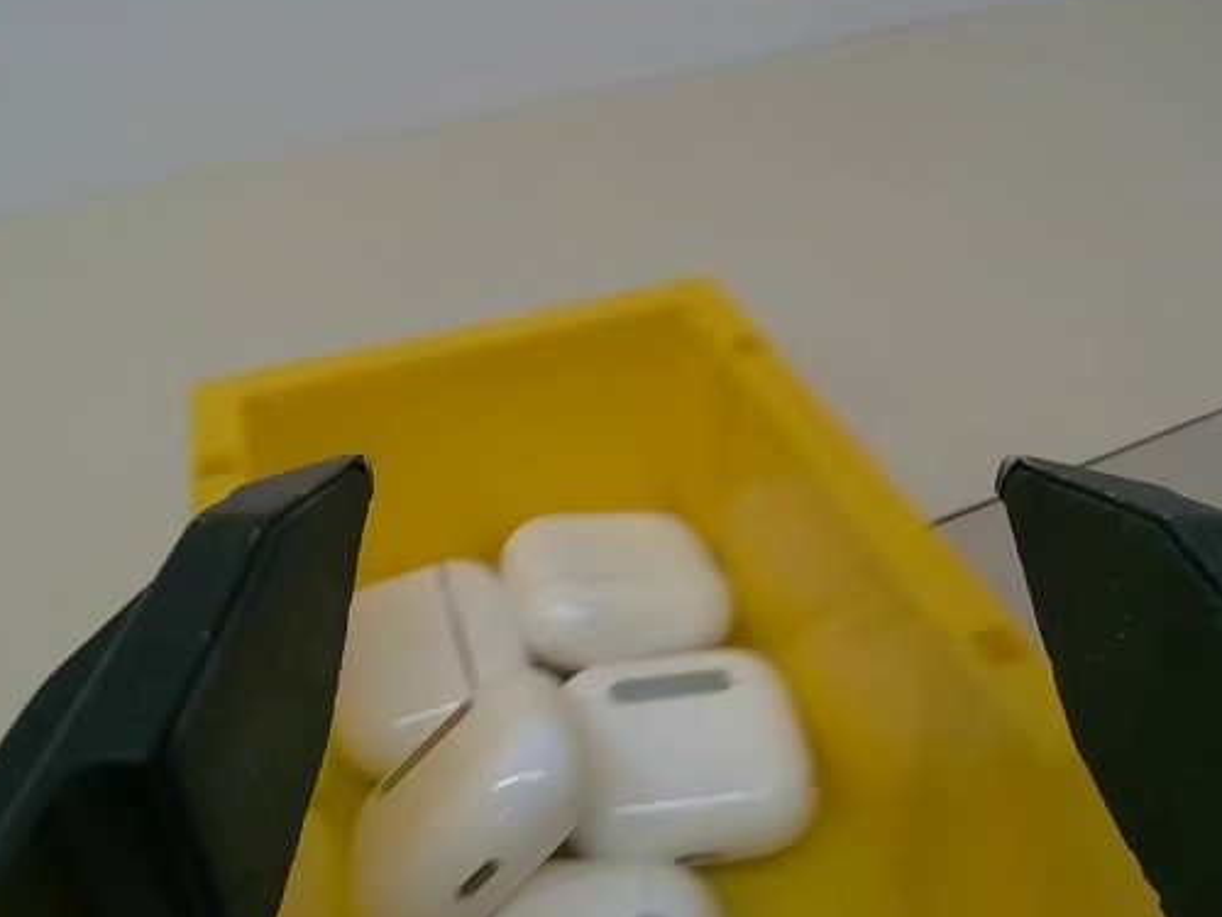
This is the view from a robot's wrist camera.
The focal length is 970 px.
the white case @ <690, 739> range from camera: 18.7 cm.
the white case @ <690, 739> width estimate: 4.3 cm.
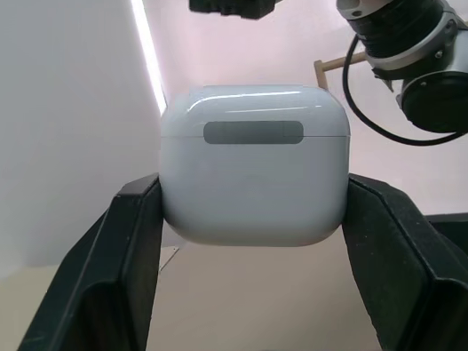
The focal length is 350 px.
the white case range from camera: 8.6 cm.
